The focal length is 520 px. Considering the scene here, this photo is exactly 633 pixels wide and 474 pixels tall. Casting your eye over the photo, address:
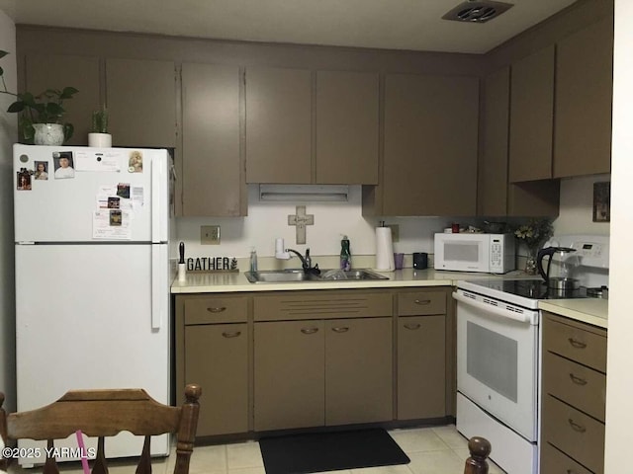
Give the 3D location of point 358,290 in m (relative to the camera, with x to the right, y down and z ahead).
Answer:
(0.24, 0.31, 2.92)

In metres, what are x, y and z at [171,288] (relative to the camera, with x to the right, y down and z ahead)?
(-0.76, 0.27, 2.71)

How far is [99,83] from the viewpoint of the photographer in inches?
114

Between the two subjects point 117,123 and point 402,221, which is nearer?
point 117,123

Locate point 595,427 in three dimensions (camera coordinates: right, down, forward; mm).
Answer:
(1071, 730, 1975)

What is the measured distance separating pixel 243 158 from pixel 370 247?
3.56 feet

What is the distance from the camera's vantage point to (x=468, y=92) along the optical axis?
10.8ft

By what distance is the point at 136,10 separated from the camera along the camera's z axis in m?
2.62

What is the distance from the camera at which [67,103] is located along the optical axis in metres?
2.86

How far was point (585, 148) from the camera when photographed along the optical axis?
246 cm

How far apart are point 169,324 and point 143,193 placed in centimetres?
68

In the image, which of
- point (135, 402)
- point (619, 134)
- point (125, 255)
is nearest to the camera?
point (135, 402)

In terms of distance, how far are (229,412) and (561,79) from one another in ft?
8.10

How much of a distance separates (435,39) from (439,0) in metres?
0.59

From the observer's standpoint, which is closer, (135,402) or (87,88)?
(135,402)

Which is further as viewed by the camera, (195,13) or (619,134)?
(195,13)

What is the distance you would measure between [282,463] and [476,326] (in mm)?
1251

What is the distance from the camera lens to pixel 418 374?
302 cm

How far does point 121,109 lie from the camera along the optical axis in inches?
114

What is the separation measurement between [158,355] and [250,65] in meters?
1.74

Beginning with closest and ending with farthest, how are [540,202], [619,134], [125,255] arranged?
1. [619,134]
2. [125,255]
3. [540,202]

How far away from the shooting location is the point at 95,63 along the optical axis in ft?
9.46

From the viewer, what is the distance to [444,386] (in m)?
3.05
